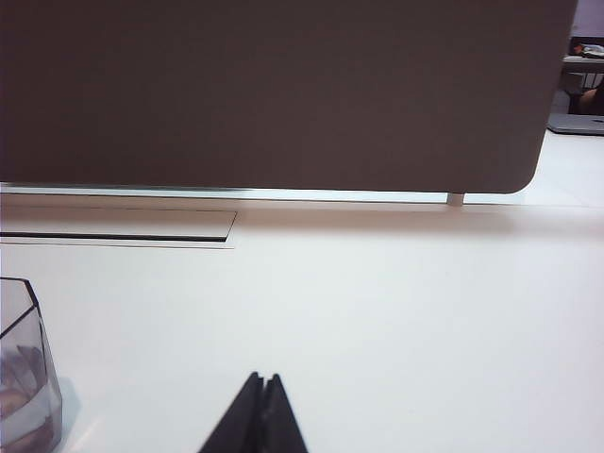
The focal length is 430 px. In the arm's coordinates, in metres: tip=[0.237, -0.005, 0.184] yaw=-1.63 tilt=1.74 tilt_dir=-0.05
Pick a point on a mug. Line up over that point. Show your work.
Mug: pixel (27, 373)
Spot straight below the gripper: below the image
Gap right in the image ≈ -0.142 m
Gap up in the image ≈ 0.107 m
Image right, in the arm's axes = (cos(yaw), sin(yaw)) = (cos(-1.63), sin(-1.63)) = (-0.059, -0.998)
Image up, in the arm's axes = (-sin(yaw), cos(yaw)) = (0.998, -0.059)
Move = gap right * image right + gap up * image up = -0.142 * (-0.059, -0.998) + 0.107 * (0.998, -0.059) = (0.115, 0.135) m
New position = tip + move = (0.237, -0.005) + (0.115, 0.135) = (0.352, 0.130) m
Length of the move = sqrt(0.115^2 + 0.135^2) = 0.177 m
Already lined up (within 0.02 m)? 0.177 >= 0.02, so no
